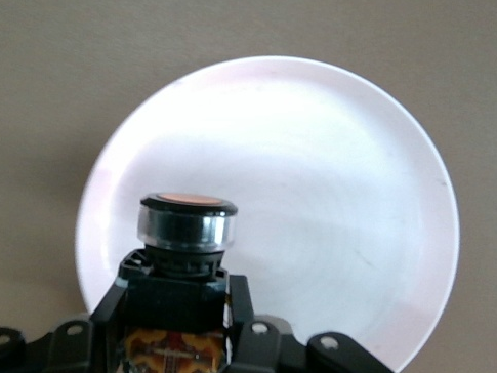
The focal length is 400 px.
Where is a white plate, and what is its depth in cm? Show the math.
Pixel: (336, 179)
Edge pixels: (96, 163), (458, 237)
Apparent span = √((458 − 96)² + (237 − 163)²) = 369 px
True span ≈ 17.8 cm
Depth = focal length × true span ÷ apparent span = 400 × 17.8 ÷ 369 = 19.3 cm
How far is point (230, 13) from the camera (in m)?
0.198
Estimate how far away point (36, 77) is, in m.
0.201
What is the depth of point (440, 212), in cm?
19.2
